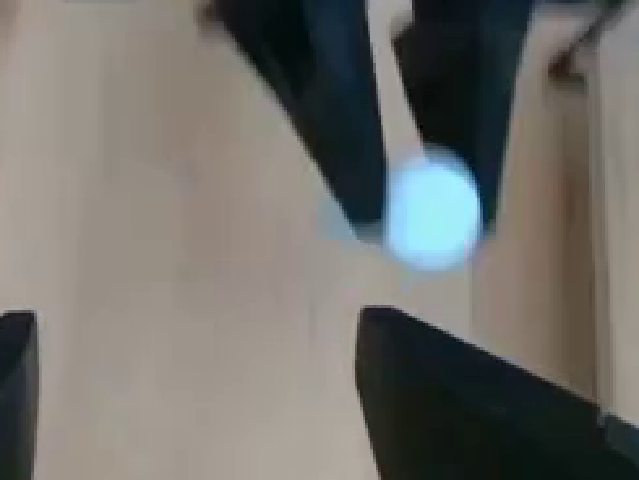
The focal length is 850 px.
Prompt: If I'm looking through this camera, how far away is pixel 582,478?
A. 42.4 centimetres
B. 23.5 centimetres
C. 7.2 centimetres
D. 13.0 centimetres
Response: C.

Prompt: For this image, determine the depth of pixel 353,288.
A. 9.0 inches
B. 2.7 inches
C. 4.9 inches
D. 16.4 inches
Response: D.

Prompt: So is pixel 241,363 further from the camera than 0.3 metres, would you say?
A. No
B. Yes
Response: B.

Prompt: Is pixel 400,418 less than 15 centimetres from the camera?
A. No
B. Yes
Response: B.

